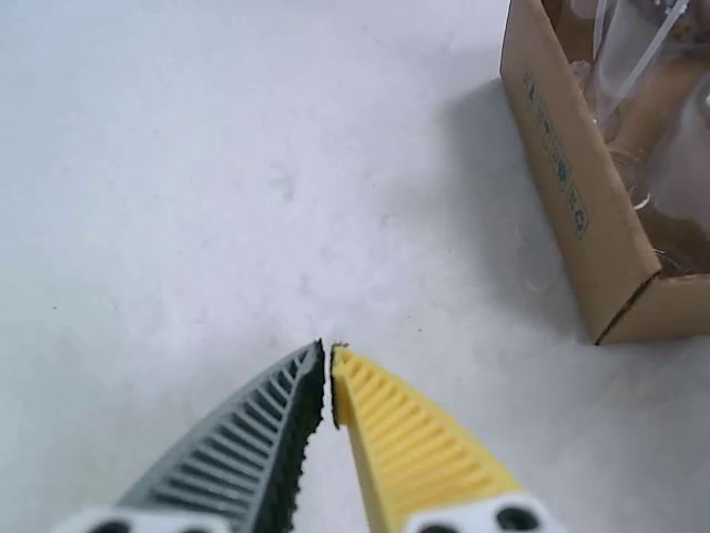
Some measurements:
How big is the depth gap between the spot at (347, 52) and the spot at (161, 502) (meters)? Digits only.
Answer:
0.195
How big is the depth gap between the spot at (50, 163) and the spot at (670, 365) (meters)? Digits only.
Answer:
0.093
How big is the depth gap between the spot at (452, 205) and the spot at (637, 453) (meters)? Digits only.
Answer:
0.058
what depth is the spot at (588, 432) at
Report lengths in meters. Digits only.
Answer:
0.165
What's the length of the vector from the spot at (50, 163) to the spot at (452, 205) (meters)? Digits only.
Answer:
0.210
